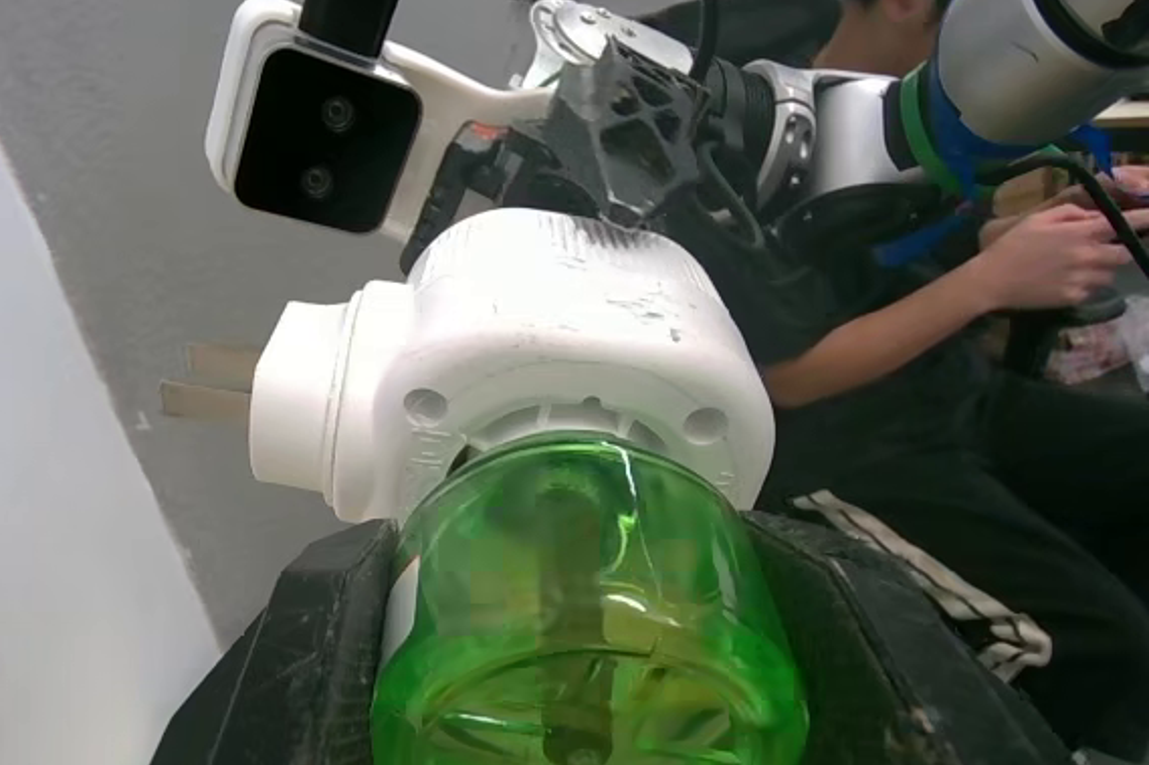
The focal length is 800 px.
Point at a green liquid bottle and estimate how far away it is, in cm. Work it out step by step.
Pixel: (590, 701)
Endpoints: (388, 620), (799, 684)
Size in the image = √((799 − 388)² + (684 − 620)²) = 416 px
Physical size ≈ 3.9 cm
Distance = focal length × physical size ÷ size in the image = 800 × 3.9 ÷ 416 = 7.5 cm
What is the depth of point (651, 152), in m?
0.12
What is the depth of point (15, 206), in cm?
58.8
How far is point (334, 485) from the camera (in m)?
0.11
